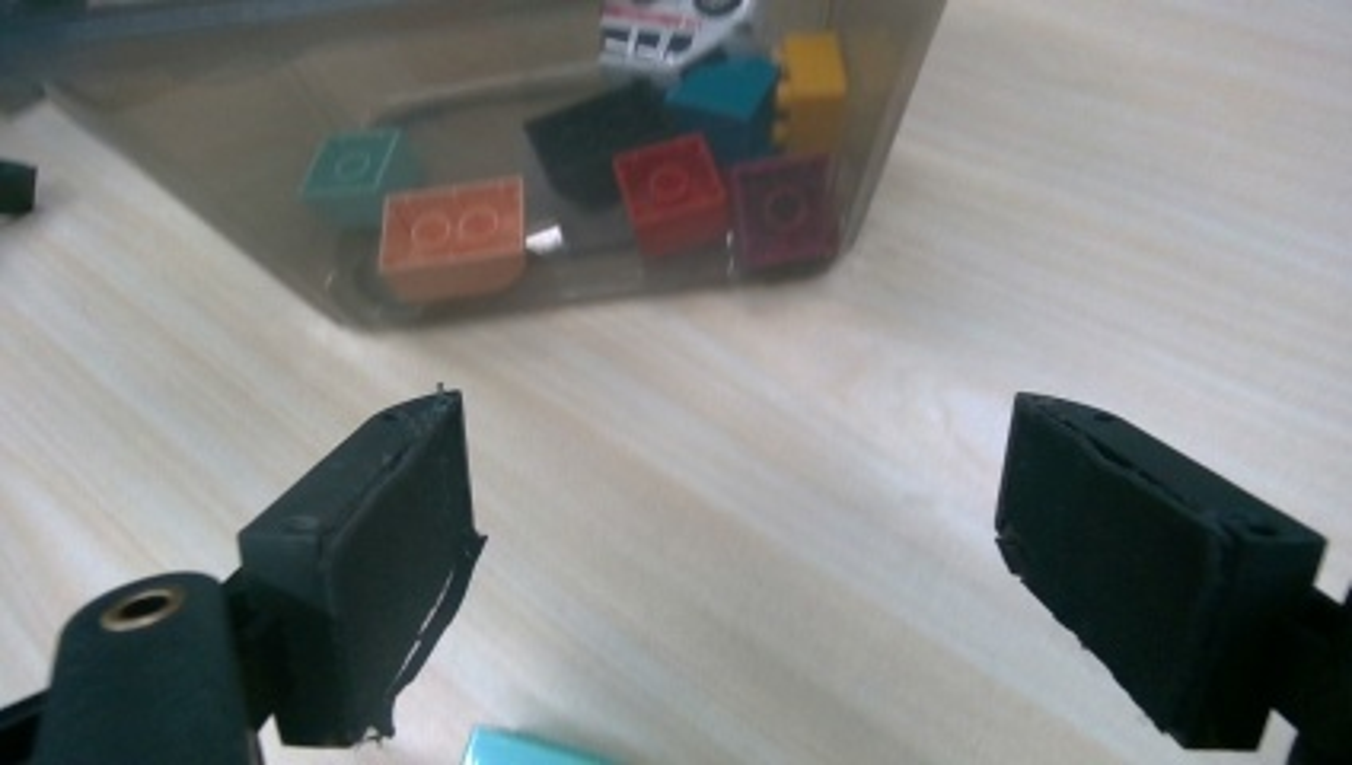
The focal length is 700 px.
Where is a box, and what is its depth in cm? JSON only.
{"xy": [301, 109], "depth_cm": 15.3}
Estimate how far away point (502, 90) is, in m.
0.153
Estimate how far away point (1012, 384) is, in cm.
21.6
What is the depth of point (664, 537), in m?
0.203
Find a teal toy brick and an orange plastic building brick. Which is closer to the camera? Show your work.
Teal toy brick: at (365, 167), depth ≈ 17.2 cm
Orange plastic building brick: at (454, 240), depth ≈ 20.3 cm
Comparison: 17.2 < 20.3
Answer: teal toy brick
